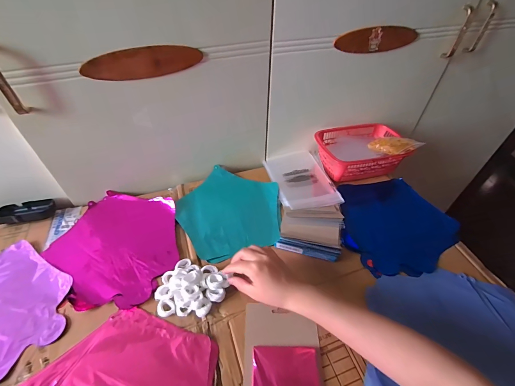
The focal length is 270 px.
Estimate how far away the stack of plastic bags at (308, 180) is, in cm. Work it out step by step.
Endpoints: (263, 161), (343, 202)
True span ≈ 21.5 cm
Span in the image = √((343 - 263)² + (202 - 161)²) = 90 px
Depth = focal length · true span / span in the image = 270 · 21.5 / 90 = 64.5 cm
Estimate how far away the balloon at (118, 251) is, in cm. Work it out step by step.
Endpoints: (41, 253), (179, 253)
True span ≈ 26.5 cm
Span in the image = 179 - 41 = 138 px
Depth = focal length · true span / span in the image = 270 · 26.5 / 138 = 51.8 cm
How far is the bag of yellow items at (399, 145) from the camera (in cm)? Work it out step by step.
Endpoints: (368, 144), (424, 144)
True span ≈ 13.6 cm
Span in the image = 424 - 368 = 56 px
Depth = focal length · true span / span in the image = 270 · 13.6 / 56 = 65.6 cm
